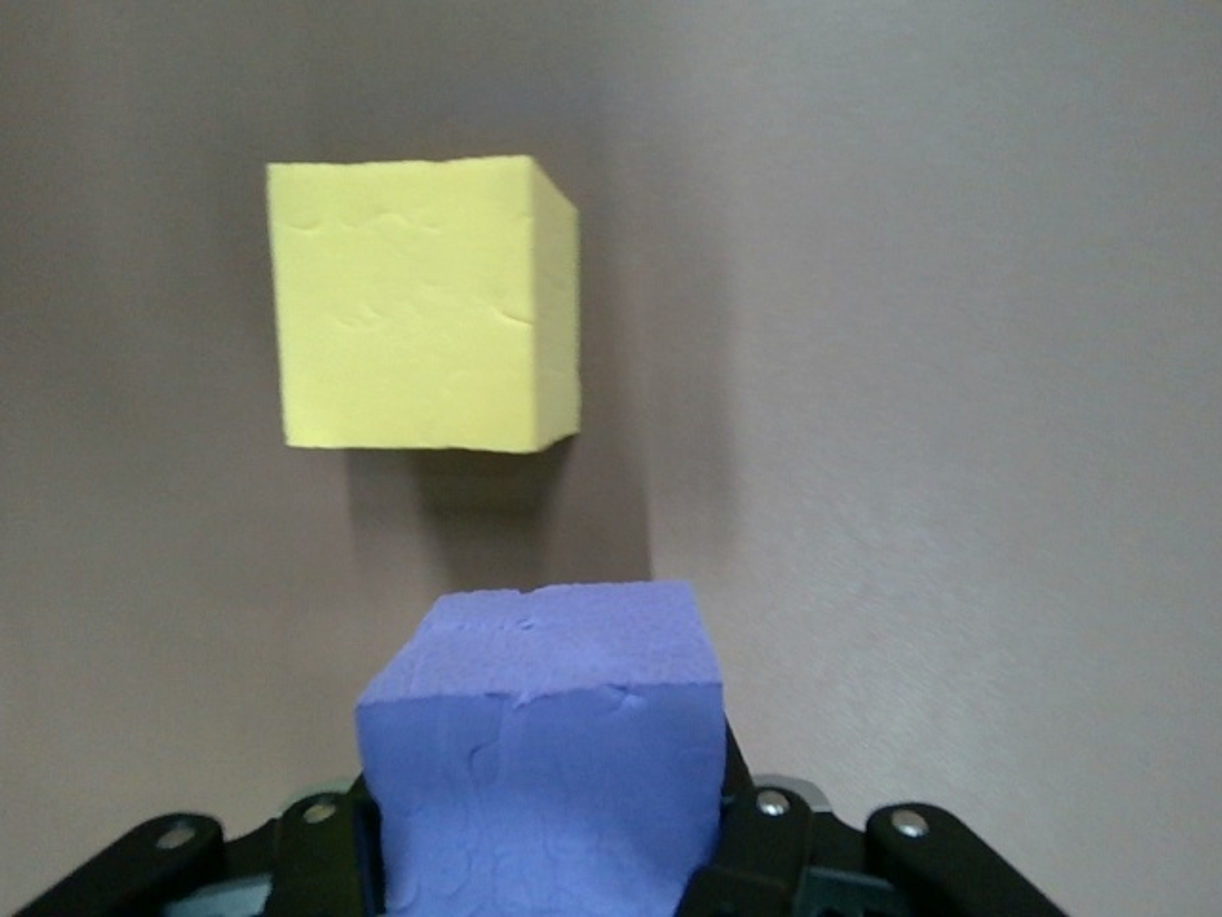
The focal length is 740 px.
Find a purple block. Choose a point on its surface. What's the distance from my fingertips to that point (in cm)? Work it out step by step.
Where the fingertips would meet: pixel (566, 730), depth ≈ 16.4 cm
Purple block: pixel (541, 734), depth ≈ 11.5 cm
Forward = object depth − fingertip depth = 11.5 − 16.4 = -4.9 cm
Right of the fingertips ≈ -0.1 cm
Down from the fingertips ≈ -1.7 cm
Straight-line distance = √(forward² + right² + down²) = √((-4.9)² + (-0.1)² + (-1.7)²) = 5.2 cm
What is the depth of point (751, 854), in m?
0.098
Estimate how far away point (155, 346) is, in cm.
23.1
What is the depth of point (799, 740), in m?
0.225
